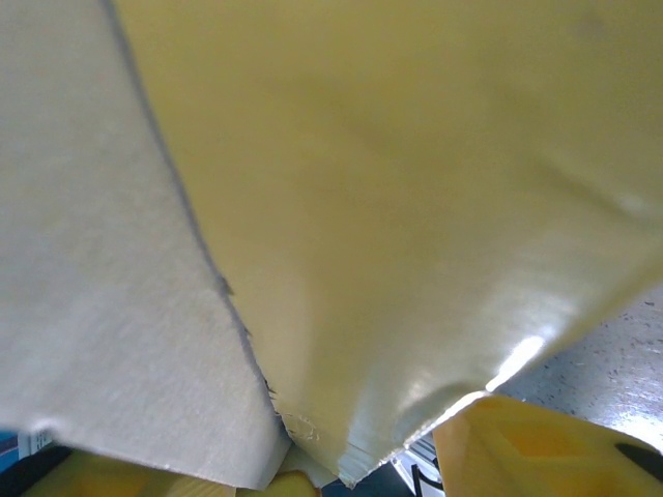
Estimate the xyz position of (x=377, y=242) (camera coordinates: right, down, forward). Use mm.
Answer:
(6, -1, 55)

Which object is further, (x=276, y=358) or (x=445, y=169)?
(x=276, y=358)

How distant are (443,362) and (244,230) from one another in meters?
0.039

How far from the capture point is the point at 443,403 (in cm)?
7.7

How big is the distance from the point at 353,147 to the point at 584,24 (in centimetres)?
2.5

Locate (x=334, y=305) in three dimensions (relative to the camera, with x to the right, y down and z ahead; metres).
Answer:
(0.000, 0.009, 0.065)

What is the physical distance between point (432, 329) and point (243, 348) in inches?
1.35

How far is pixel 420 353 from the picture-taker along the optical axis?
0.222ft

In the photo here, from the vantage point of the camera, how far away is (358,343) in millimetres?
69

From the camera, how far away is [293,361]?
0.255 feet

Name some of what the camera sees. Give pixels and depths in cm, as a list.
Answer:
- glossy yellow panel (414, 207): 5.1 cm

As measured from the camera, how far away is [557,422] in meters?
0.070

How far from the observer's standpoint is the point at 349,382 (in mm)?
78

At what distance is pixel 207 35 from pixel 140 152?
0.016 meters

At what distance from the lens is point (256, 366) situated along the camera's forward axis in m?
0.081

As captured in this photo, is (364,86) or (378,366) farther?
(378,366)

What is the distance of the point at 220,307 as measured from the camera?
66mm

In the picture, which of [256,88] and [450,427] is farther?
[450,427]
